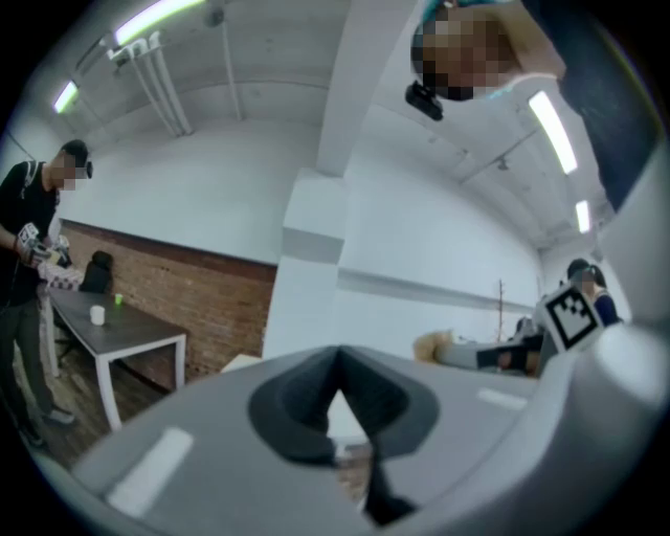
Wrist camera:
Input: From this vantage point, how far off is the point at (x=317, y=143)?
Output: Around 1.409 m.
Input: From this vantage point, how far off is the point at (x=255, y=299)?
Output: Around 1.136 m.
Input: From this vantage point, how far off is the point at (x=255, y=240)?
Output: Around 1.085 m.
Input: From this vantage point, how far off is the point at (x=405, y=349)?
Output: Around 1.328 m.
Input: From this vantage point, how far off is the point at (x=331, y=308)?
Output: Around 1.054 m.
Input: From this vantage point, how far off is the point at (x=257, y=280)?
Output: Around 1.166 m.
